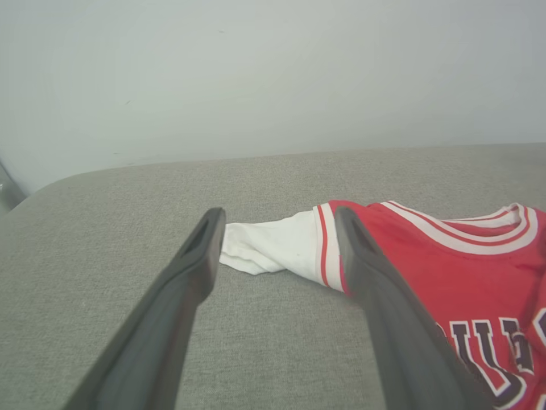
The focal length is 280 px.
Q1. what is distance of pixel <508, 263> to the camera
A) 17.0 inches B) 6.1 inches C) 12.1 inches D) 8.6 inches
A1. D

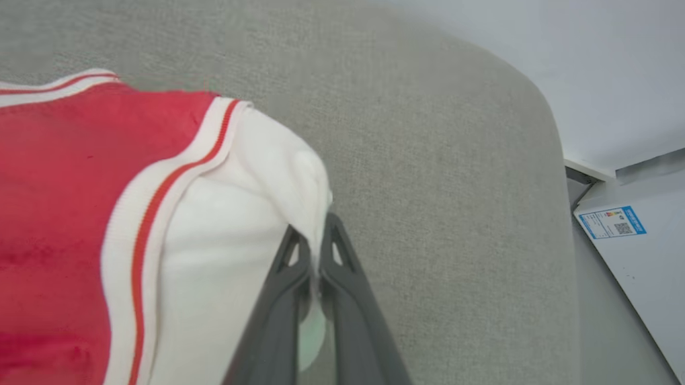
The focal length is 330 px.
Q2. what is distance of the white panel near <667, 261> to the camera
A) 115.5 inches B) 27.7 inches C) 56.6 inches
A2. B

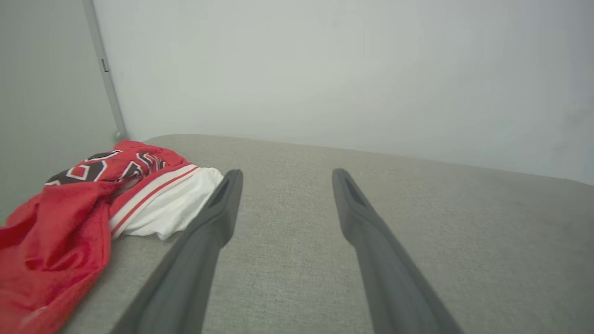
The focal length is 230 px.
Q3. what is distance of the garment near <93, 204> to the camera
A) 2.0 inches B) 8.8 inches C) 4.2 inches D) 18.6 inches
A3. B

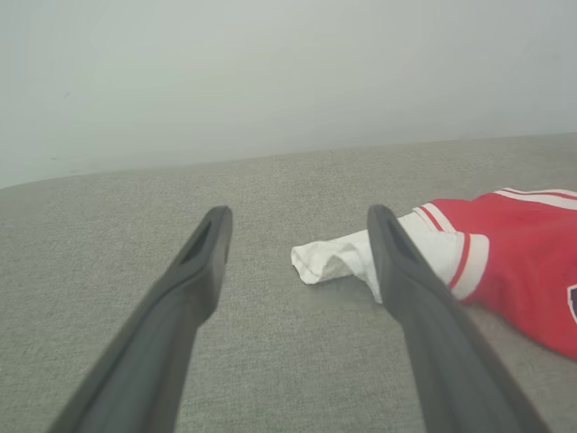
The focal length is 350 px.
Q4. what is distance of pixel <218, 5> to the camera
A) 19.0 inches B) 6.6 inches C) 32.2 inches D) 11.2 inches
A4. A

